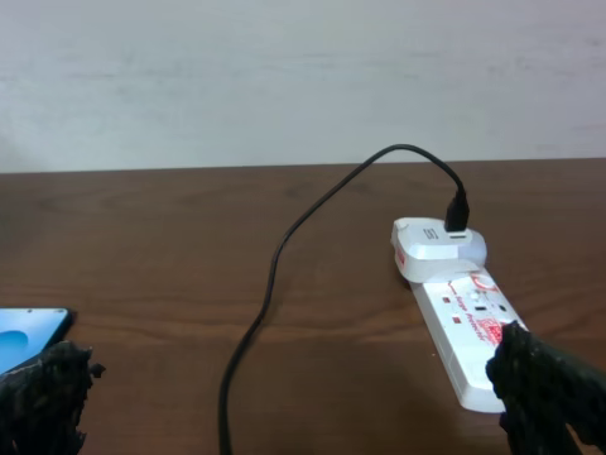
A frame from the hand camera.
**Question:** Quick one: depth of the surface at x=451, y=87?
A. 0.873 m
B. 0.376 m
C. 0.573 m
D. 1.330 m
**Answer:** C.

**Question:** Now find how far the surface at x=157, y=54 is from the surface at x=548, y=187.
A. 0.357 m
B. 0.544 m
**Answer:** B.

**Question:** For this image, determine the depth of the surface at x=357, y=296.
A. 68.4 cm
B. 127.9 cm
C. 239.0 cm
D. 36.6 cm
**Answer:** D.

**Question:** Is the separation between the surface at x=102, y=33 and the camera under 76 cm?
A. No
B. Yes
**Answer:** B.

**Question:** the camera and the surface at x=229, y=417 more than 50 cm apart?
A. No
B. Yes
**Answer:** A.

